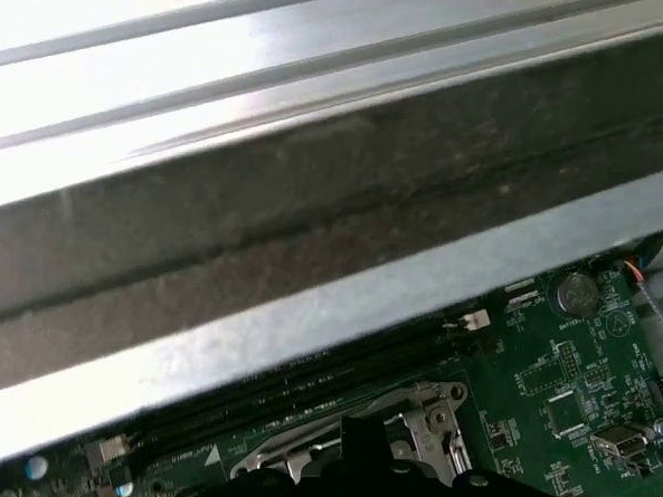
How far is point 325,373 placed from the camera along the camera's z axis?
0.588 feet

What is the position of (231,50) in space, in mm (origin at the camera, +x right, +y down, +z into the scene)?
(-48, -95, 215)

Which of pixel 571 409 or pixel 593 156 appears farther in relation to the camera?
pixel 571 409

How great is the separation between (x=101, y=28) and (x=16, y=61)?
40 millimetres

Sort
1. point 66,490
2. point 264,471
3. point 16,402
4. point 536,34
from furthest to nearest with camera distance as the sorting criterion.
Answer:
point 536,34
point 66,490
point 264,471
point 16,402

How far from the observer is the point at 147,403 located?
0.03 meters

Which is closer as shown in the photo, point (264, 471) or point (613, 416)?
point (264, 471)

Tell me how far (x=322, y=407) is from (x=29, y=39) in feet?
0.69

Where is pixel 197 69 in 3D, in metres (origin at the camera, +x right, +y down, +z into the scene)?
(-0.064, -0.085, 0.212)

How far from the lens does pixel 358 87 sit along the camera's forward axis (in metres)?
0.22

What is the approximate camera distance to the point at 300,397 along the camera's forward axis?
177mm

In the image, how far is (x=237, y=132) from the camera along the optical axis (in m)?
0.21

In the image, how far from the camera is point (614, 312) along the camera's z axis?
20.1 cm

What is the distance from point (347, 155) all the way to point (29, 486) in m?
0.20

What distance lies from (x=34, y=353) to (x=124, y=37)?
0.722ft

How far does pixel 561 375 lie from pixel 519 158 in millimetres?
189

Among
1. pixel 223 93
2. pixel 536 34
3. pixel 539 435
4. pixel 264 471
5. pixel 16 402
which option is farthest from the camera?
pixel 536 34

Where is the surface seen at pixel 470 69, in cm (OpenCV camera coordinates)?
(7.1, -9.2, 22.8)

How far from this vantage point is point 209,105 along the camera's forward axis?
21.0 centimetres

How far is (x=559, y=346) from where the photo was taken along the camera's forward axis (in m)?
0.20

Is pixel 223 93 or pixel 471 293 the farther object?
pixel 223 93

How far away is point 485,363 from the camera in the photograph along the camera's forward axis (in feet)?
0.62
